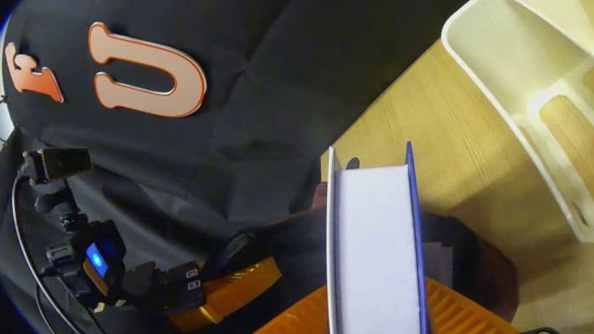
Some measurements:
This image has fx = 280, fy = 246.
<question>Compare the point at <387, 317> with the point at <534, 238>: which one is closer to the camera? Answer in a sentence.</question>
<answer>Looking at the point at <387, 317> and the point at <534, 238>, the camera sits closer to the point at <387, 317>.</answer>
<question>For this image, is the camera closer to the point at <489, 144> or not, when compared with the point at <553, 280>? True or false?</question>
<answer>false</answer>
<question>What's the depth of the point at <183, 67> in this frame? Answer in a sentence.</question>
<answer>Measured from the camera, the point at <183, 67> is 47.4 centimetres away.</answer>
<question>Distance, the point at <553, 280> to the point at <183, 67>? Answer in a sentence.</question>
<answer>Between the point at <553, 280> and the point at <183, 67>, the distance is 68.5 centimetres.</answer>
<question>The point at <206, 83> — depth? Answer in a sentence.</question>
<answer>The scene depth at the point at <206, 83> is 52.2 centimetres.</answer>
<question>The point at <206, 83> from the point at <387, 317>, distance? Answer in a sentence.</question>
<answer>The straight-line distance between the point at <206, 83> and the point at <387, 317> is 55.4 centimetres.</answer>
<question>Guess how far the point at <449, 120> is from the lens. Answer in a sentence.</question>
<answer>In this image, the depth of the point at <449, 120> is roughly 38.5 centimetres.</answer>
